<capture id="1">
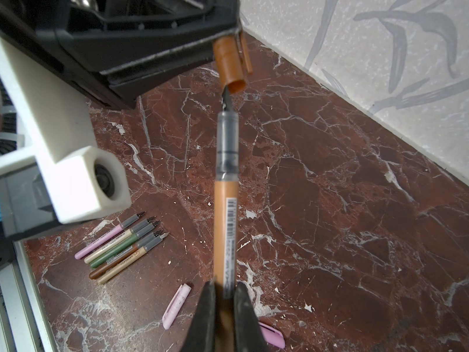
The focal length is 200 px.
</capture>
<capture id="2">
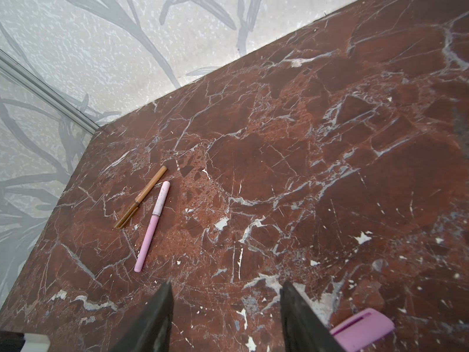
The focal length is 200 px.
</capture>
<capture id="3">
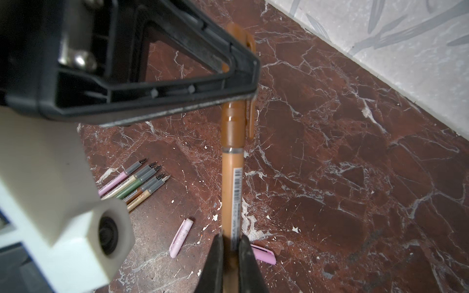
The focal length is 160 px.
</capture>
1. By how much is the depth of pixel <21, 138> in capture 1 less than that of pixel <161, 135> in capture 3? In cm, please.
24.7 centimeters
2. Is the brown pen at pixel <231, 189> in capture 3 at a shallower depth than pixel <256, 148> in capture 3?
Yes
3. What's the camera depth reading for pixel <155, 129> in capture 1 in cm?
43.8 centimeters
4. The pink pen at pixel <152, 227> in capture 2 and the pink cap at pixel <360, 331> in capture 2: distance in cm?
27.8 centimeters
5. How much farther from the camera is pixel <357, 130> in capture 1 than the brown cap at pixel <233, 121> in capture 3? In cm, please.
38.5 centimeters
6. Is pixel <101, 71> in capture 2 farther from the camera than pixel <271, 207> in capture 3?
Yes
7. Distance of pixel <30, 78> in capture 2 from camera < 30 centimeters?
No
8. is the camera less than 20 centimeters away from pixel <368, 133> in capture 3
No
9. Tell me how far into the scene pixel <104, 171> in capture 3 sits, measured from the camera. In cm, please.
32.1 centimeters
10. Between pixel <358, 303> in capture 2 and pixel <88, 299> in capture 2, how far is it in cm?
37.9 centimeters
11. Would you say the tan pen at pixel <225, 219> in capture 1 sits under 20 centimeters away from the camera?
Yes
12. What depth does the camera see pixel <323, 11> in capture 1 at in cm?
48.3 centimeters
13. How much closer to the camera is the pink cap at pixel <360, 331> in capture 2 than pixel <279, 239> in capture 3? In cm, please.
12.7 centimeters
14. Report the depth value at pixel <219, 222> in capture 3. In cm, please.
29.3 centimeters
